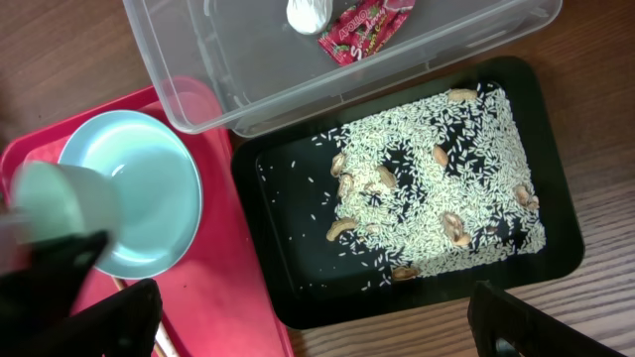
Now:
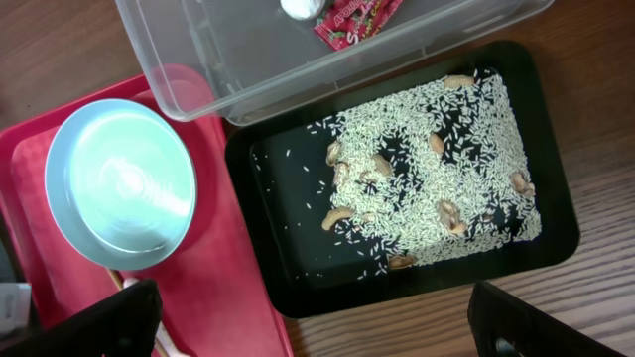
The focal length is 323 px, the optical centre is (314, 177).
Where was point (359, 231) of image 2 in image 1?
[363, 242]
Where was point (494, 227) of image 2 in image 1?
[498, 239]
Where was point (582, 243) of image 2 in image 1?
[587, 256]
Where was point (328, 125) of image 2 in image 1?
[333, 137]
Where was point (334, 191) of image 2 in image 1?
[339, 203]
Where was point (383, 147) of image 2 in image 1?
[387, 159]
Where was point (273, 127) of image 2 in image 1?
[278, 138]
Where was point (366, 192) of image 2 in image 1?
[370, 204]
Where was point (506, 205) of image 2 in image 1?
[510, 218]
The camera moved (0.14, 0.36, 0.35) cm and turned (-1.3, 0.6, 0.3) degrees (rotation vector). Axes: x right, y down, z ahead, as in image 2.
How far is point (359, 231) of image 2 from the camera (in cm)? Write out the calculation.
In image 1: (363, 242)
Lens distortion: small
With the camera's turn undone = (363, 242) rotated by (1.3, -0.6, -0.3) degrees = (360, 234)
Disparity in y = 234 − 231 = 3 px, too small to triangulate
Estimated depth ≈ 31.8 cm
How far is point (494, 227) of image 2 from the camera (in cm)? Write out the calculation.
In image 1: (498, 239)
Lens distortion: small
With the camera's turn undone = (498, 239) rotated by (1.3, -0.6, -0.3) degrees = (493, 230)
Disparity in y = 230 − 227 = 3 px, too small to triangulate
Estimated depth ≈ 29.2 cm
